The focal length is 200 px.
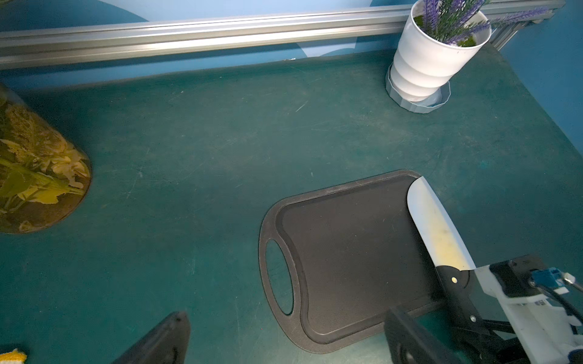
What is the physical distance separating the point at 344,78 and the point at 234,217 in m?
0.338

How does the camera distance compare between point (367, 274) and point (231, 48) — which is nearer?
point (367, 274)

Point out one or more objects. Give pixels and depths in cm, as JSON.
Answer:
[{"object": "broad steel cleaver-style knife", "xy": [435, 227], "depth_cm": 31.5}, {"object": "flat black plastic cutting board", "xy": [353, 252], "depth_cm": 30.0}]

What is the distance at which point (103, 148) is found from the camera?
32.2 cm

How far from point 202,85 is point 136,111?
0.119m

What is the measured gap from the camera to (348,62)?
43.3cm

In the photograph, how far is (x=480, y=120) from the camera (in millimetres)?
410

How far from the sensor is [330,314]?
271 mm

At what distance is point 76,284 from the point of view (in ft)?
0.847

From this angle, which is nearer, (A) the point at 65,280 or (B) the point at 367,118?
(A) the point at 65,280

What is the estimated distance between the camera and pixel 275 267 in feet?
0.934

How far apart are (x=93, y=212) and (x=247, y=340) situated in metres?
0.271

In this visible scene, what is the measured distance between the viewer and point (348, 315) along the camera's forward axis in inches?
10.69

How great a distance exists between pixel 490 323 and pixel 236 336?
1.022 ft

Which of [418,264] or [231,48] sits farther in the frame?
[231,48]

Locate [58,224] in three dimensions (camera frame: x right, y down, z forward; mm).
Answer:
(-316, 40, 280)

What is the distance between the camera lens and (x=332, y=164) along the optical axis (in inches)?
13.68

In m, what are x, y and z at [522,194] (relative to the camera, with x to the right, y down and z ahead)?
(0.414, 0.002, 0.359)
